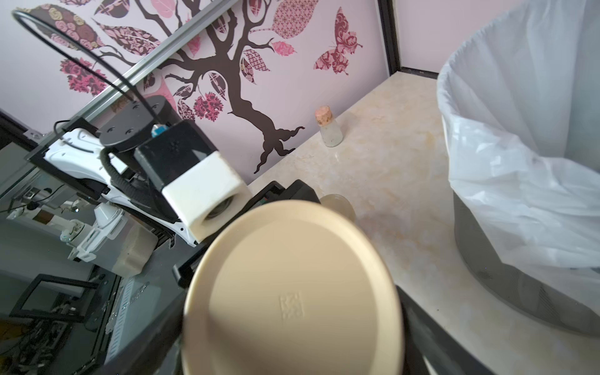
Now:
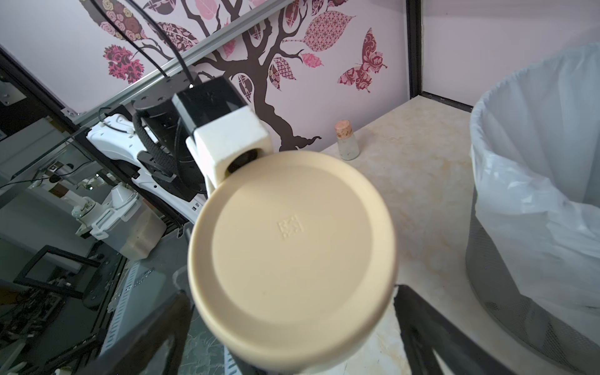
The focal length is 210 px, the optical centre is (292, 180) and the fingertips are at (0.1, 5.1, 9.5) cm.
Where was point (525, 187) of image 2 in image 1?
[493, 148]
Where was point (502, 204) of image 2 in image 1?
[472, 170]
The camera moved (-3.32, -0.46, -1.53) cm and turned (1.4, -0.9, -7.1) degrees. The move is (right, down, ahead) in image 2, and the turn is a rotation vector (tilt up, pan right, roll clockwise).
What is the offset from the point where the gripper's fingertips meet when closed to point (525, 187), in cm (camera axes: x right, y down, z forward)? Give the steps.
Same point in image 1: (493, 148)
Lens distortion: small
With the camera's turn undone = (493, 148) rotated by (-1.4, 0.9, 7.1) degrees = (501, 178)
Shift in x = 501 - 525 = -24 px
Pixels from centre = 501 - 292 = 209 px
Depth = (focal length * move right - pixels from centre * move ahead) / shift = (210 * (-3.32) - 209 * (-1.53)) / (-24) = (-697.2 - (-319.77)) / (-24) = -377.43 / (-24) = 15.7 cm
Right of the camera = (x - centre x) * depth / focal length = (525 - 292) * 15.7 / 210 = 17.4 cm
Down from the camera = (y - centre y) * depth / focal length = (187 - 180) * 15.7 / 210 = 0.5 cm
Offset = (right, down, depth) - fingertips = (17.4, 0.5, 15.7) - (0.1, 5.1, 9.5) = (17.3, -4.6, 6.2) cm
Between the fingers? no
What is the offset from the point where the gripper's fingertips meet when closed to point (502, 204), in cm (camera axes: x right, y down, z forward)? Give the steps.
Same point in image 1: (472, 170)
Lens distortion: small
With the camera's turn undone = (472, 170) rotated by (-1.4, 0.9, 7.1) degrees = (477, 198)
Shift in x = 477 - 502 = -25 px
Pixels from centre = 477 - 292 = 185 px
Depth = (focal length * move right - pixels from centre * move ahead) / shift = (210 * (-3.32) - 185 * (-1.53)) / (-25) = (-697.2 - (-283.05)) / (-25) = -414.15 / (-25) = 16.6 cm
Right of the camera = (x - centre x) * depth / focal length = (502 - 292) * 16.6 / 210 = 16.6 cm
Down from the camera = (y - centre y) * depth / focal length = (204 - 180) * 16.6 / 210 = 1.9 cm
Offset = (right, down, depth) - fingertips = (16.6, 1.9, 16.6) - (0.1, 5.1, 9.5) = (16.5, -3.2, 7.1) cm
Between the fingers? no
